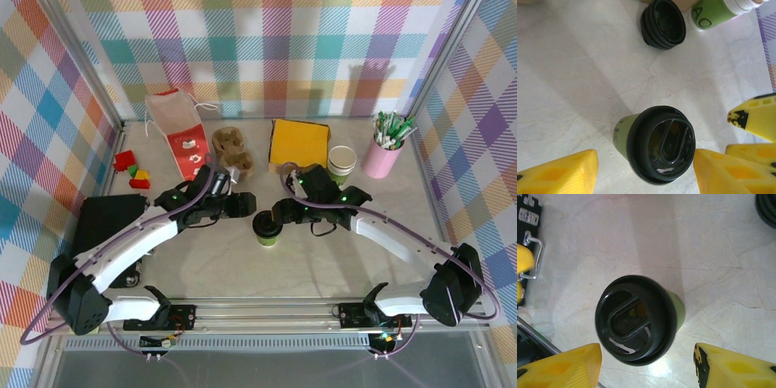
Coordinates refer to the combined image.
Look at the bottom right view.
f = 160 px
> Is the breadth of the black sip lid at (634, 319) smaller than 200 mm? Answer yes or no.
yes
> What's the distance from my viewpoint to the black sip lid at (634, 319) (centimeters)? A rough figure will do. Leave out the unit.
15
